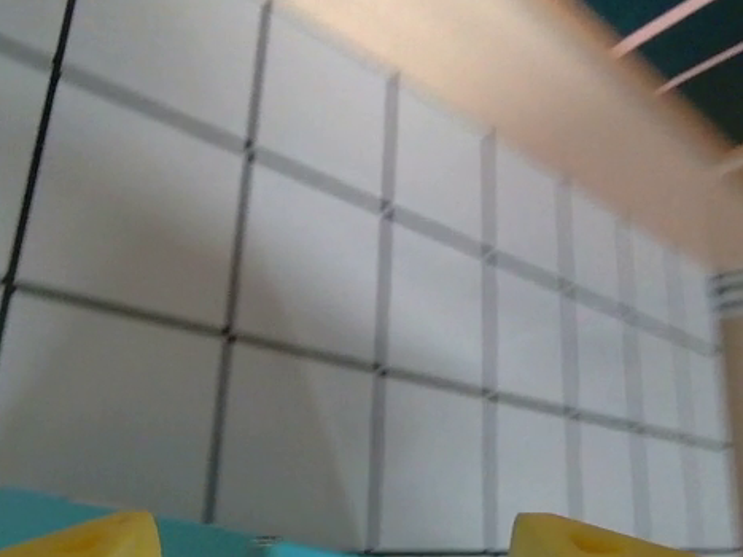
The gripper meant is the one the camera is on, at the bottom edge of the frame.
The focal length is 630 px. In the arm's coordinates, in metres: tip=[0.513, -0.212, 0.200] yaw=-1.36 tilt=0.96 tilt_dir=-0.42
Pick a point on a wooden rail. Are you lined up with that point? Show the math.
Wooden rail: pixel (454, 23)
Going straight down, the gripper lands at: (5, 505)
Offset right in the image ≈ 0.193 m
Offset up in the image ≈ 0.270 m
Image right, in the arm's axes = (cos(yaw), sin(yaw)) = (cos(-1.36), sin(-1.36)) = (0.209, -0.978)
Image up, in the arm's axes = (-sin(yaw), cos(yaw)) = (0.978, 0.209)
Move = offset right × image right + offset up × image up = 0.193 × (0.209, -0.978) + 0.270 × (0.978, 0.209) = (0.304, -0.132) m
Target = tip + move = (0.513, -0.212) + (0.304, -0.132) = (0.817, -0.344) m
Length of the move = √(0.304² + (-0.132)²) = 0.331 m
Lined up (within 0.02 m)? 0.331 ≥ 0.02, so no
